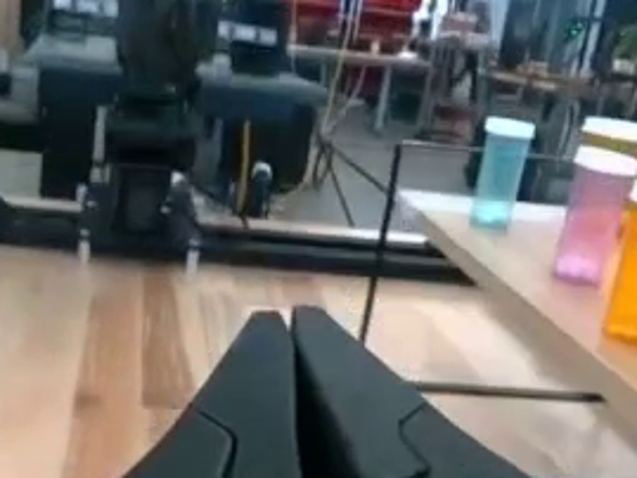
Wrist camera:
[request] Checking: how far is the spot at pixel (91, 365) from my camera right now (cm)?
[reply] 52.3
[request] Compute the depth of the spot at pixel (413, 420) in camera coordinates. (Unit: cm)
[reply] 7.5
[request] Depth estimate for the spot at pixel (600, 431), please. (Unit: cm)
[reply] 57.1
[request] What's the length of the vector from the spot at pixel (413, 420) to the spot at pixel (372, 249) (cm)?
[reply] 78.5
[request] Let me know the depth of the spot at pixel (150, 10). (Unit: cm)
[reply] 54.2
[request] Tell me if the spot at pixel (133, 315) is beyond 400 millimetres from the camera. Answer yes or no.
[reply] Yes
